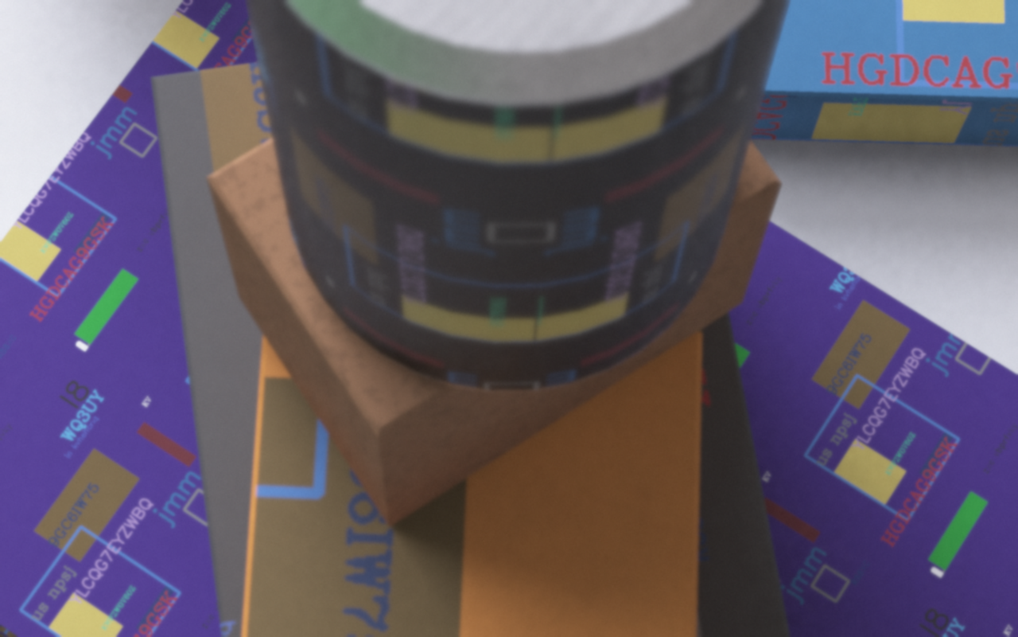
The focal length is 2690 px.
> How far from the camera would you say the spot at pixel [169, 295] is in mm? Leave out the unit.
590
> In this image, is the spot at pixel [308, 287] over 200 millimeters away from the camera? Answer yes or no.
Yes
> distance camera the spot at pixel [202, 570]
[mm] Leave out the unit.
572
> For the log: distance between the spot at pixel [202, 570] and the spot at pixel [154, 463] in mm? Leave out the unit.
26
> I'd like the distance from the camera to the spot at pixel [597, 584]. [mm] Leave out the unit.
448
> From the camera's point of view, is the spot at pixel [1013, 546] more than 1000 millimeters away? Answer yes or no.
No
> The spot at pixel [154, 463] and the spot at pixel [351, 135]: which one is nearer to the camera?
spot at pixel [351, 135]
